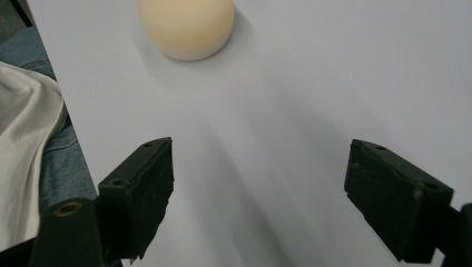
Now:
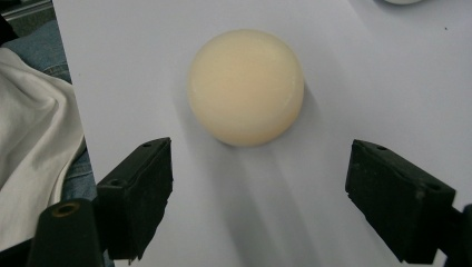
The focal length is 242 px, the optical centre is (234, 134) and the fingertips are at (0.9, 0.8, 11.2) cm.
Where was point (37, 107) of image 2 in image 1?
[13, 92]
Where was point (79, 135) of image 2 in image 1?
[55, 114]
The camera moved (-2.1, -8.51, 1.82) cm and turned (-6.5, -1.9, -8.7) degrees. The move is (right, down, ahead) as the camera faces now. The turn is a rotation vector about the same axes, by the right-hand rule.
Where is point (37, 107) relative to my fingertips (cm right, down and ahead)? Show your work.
Match in image 1: (13, 92)
Lens distortion: small
Corrected for the turn = (13, 92) rotated by (6.5, 1.9, 8.7) degrees = (31, 32)
Shift in y = 32 − 107 = -75 px
Pixels from centre = 32 − 134 = -102 px
Depth = (focal length × move down − pixels from centre × move ahead) ÷ shift = (242 × (-8.51) − (-102) × 1.82) ÷ (-75) = (-2059.42 − (-185.64)) ÷ (-75) = -1873.78 ÷ (-75) = 25.0 cm
Right of the camera ≈ -20.6 cm
Down from the camera ≈ -2.8 cm
From the fingertips = (right, down, depth) − fingertips = (-20.6, -2.8, 25.0) − (0.9, 0.8, 11.2) = (-21.5, -3.6, 13.8) cm
Would the fingertips close on that exact spot? no
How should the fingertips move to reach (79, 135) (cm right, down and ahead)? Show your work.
Match in image 1: (55, 114)
Lens distortion: small
Corrected for the turn = (55, 114) rotated by (6.5, 1.9, 8.7) degrees = (70, 60)
Shift in y = 60 − 135 = -75 px
Pixels from centre = 60 − 134 = -74 px
Depth = (focal length × move down − pixels from centre × move ahead) ÷ shift = (242 × (-8.51) − (-74) × 1.82) ÷ (-75) = (-2059.42 − (-134.68)) ÷ (-75) = -1924.74 ÷ (-75) = 25.7 cm
Right of the camera ≈ -16.7 cm
Down from the camera ≈ 0.1 cm
From the fingertips = (right, down, depth) − fingertips = (-16.7, 0.1, 25.7) − (0.9, 0.8, 11.2) = (-17.6, -0.7, 14.5) cm
Would the fingertips close on that exact spot? no
